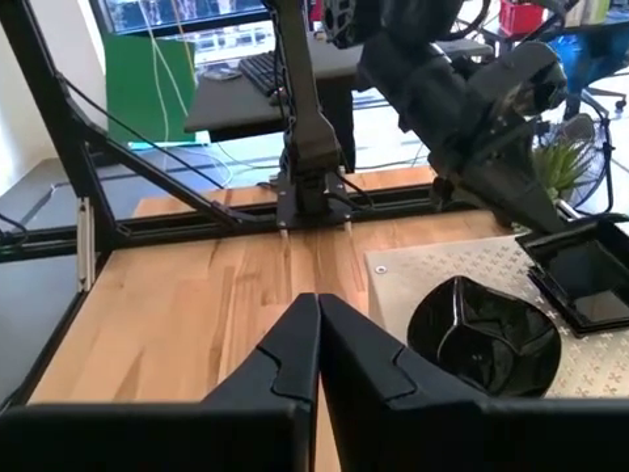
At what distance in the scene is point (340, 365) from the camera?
79 mm

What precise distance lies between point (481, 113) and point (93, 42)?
11.631 feet

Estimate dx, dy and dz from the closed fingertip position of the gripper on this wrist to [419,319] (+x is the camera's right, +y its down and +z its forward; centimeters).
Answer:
(6.8, 3.7, 18.0)

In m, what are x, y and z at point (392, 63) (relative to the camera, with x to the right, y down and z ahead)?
(0.061, -0.138, 0.344)

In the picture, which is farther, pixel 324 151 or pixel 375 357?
pixel 324 151

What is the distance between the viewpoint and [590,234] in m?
0.342

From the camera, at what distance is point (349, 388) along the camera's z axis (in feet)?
0.244

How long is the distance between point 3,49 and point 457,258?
4.052 metres

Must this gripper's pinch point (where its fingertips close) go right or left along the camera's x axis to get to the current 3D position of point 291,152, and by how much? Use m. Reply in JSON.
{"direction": "left", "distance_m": 0.039}

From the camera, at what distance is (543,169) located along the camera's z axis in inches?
24.99

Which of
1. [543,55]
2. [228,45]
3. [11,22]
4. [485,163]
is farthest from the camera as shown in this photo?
[228,45]

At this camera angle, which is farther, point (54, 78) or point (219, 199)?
point (219, 199)

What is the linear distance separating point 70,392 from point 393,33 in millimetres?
509

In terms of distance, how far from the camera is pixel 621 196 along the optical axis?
8.307 ft

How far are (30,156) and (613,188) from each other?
4280 mm

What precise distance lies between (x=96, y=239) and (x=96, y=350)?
0.788ft

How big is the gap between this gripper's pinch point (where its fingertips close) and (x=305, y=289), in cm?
49.5

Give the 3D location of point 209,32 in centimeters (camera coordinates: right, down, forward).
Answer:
(-84.4, -162.4, 331.1)

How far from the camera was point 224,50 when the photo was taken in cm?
338.0

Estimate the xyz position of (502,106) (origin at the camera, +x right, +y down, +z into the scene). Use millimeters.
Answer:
(124, -85, 290)

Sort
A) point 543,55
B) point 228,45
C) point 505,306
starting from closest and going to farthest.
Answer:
1. point 543,55
2. point 505,306
3. point 228,45

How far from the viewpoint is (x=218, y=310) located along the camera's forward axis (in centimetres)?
57.9

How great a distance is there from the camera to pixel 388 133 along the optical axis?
343.9 centimetres

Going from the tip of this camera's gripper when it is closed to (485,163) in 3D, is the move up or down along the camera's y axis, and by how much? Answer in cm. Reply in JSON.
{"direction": "up", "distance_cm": 7.1}

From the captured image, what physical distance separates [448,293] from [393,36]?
7.96 inches

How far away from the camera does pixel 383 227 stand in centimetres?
71.1

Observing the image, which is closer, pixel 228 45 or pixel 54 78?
pixel 54 78
